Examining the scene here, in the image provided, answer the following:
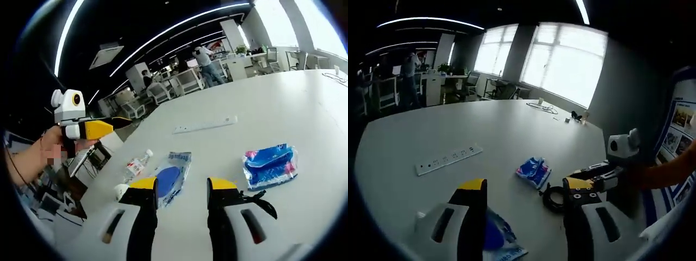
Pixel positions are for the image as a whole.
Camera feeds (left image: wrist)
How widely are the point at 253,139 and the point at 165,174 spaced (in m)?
0.290

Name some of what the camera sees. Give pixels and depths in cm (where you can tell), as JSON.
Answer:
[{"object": "clear pouch", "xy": [170, 177]}, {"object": "black cable", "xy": [261, 201]}, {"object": "bottle", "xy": [133, 167], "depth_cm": 38.0}, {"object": "power strip", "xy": [205, 124], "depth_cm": 49.2}, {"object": "blue packet", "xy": [270, 164], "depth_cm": 18.5}]

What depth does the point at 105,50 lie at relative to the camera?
203.4cm

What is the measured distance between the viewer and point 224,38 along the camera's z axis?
13.920ft

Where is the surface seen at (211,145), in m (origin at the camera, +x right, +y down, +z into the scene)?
(0.104, 0.064, 0.368)

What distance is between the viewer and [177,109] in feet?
2.697

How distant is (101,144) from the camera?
715mm

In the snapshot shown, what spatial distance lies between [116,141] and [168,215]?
217.7 centimetres

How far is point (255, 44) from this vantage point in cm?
337.4

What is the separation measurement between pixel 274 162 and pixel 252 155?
0.070 meters

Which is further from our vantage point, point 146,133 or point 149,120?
point 149,120

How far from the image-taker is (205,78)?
8.499 ft

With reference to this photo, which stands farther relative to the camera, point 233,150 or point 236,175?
point 233,150

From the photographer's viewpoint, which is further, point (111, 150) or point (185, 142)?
point (111, 150)

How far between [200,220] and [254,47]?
6.232 metres

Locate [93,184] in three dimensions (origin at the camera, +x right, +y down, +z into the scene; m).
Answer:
(-0.504, 0.337, 0.460)

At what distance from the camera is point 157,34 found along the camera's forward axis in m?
3.070

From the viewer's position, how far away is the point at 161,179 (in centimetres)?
31.9
